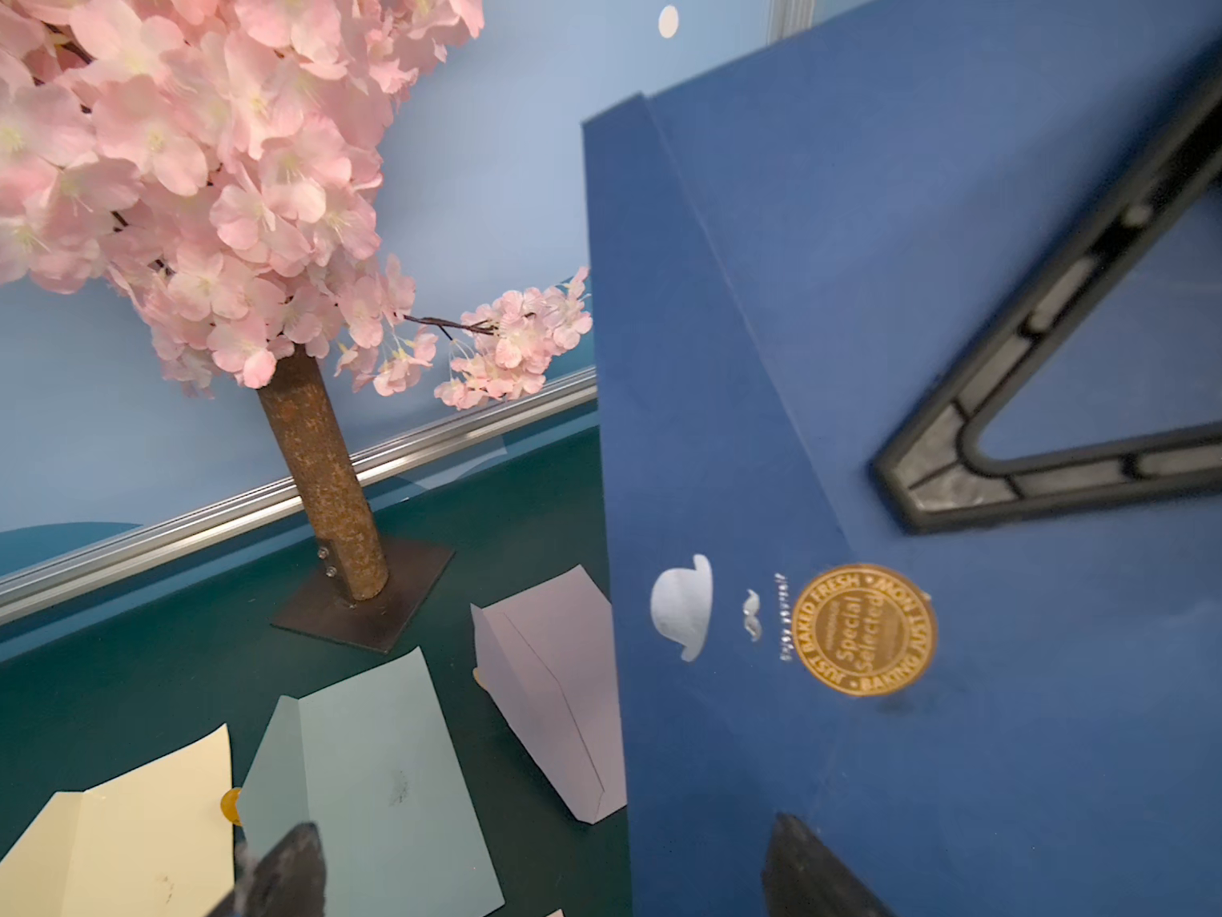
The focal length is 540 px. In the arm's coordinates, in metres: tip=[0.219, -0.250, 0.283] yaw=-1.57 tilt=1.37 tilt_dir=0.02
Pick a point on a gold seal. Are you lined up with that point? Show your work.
Gold seal: pixel (865, 629)
Going straight down, the gripper lands: below the picture
Error right in the picture ~ 0.059 m
Error up in the picture ~ 0.021 m
Picture right, in the arm's axes = (cos(yaw), sin(yaw)) = (cos(-1.57), sin(-1.57)) = (0.001, -1.000)
Picture up, in the arm's axes = (-sin(yaw), cos(yaw)) = (1.000, 0.001)
Move = error right * picture right + error up * picture up = 0.059 * (0.001, -1.000) + 0.021 * (1.000, 0.001) = (0.021, -0.059) m
Goal = tip + move = (0.219, -0.250) + (0.021, -0.059) = (0.240, -0.309) m
Distance to move = sqrt(0.021**2 + (-0.059)**2) = 0.063 m
Lined up (within 0.02 m)? 0.063 >= 0.02, so no
